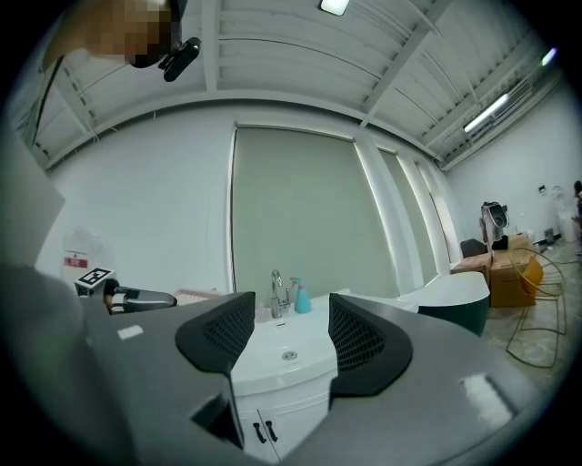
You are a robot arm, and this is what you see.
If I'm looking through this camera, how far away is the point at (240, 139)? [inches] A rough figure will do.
49in.
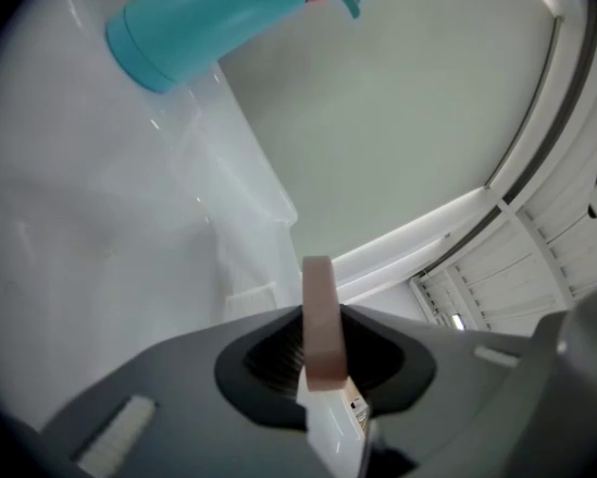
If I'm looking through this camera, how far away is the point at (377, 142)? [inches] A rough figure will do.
17in.
